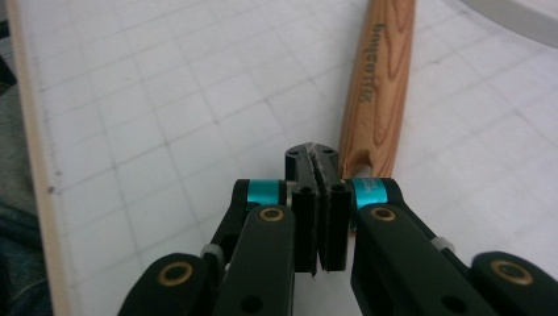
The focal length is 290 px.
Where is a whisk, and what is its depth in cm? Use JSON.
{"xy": [380, 86], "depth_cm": 11.1}
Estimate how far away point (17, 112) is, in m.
0.240
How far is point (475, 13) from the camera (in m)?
0.150
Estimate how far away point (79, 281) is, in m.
0.103
